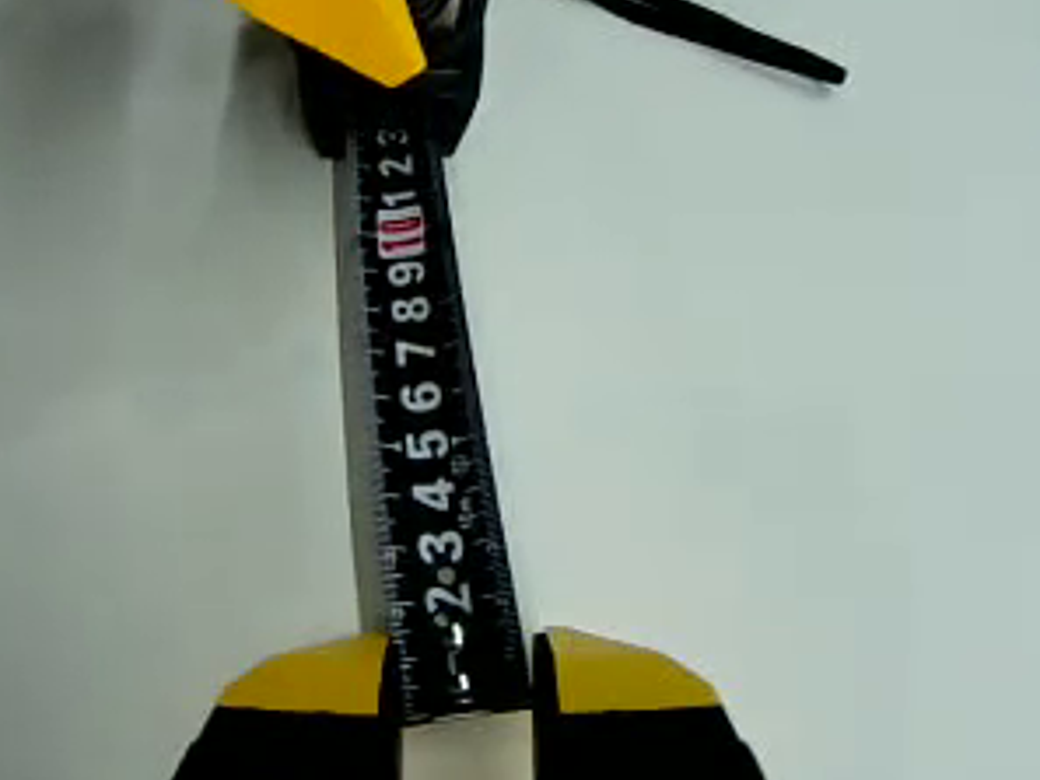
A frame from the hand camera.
> Do you know how wide the black tape measure is?
A. 3.7 centimetres B. 2.2 centimetres
B.
